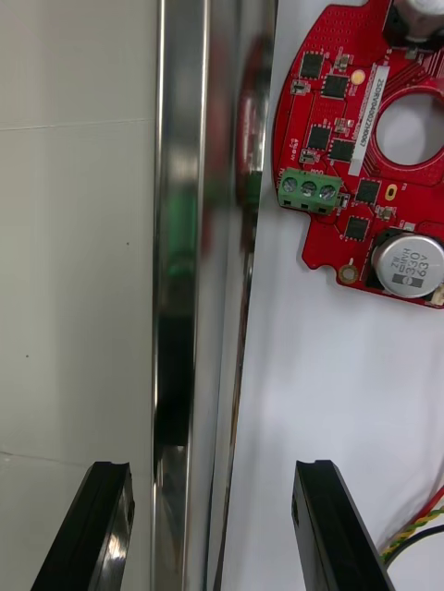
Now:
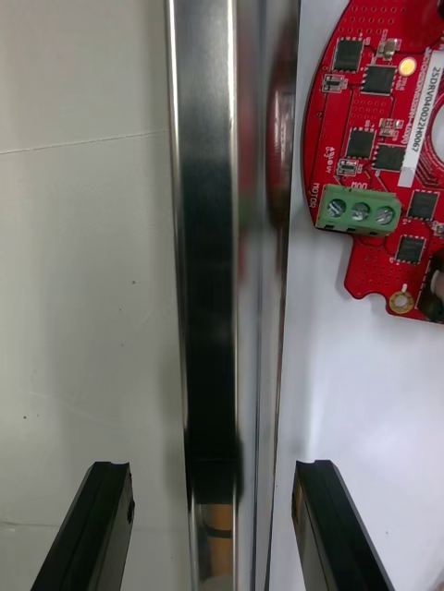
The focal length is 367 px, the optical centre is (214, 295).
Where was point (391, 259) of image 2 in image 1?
[341, 236]
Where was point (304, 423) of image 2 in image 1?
[265, 379]
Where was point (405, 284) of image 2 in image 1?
[352, 259]
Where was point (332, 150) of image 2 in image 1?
[296, 141]
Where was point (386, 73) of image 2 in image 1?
[340, 81]
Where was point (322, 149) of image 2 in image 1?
[288, 140]
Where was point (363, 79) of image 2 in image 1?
[322, 85]
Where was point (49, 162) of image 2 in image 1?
[67, 138]
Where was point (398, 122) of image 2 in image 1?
[349, 121]
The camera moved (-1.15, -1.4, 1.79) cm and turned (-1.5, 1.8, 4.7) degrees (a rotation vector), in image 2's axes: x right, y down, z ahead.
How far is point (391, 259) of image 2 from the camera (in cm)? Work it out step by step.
Match in image 1: (341, 236)
Lens distortion: small
With the camera's turn undone = (341, 236) rotated by (1.5, -1.8, -4.7) degrees = (323, 217)
Disparity in x = 323 - 391 = -68 px
Pixels from centre = 323 - 214 = 109 px
Depth = (focal length * move right - pixels from centre * move ahead) / disparity = (367 * (-1.15) - 109 * 1.79) / (-68) = (-422.05 - 195.11) / (-68) = -617.16 / (-68) = 9.1 cm
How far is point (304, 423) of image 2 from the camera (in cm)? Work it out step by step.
Match in image 1: (265, 379)
Lens distortion: small
With the camera's turn undone = (265, 379) rotated by (1.5, -1.8, -4.7) degrees = (259, 365)
Disparity in y = 365 - 423 = -58 px
Pixels from centre = 365 - 295 = 70 px
Depth = (focal length * move down - pixels from centre * move ahead) / disparity = (367 * (-1.4) - 70 * 1.79) / (-58) = (-513.8 - 125.3) / (-58) = -639.1 / (-58) = 11.0 cm
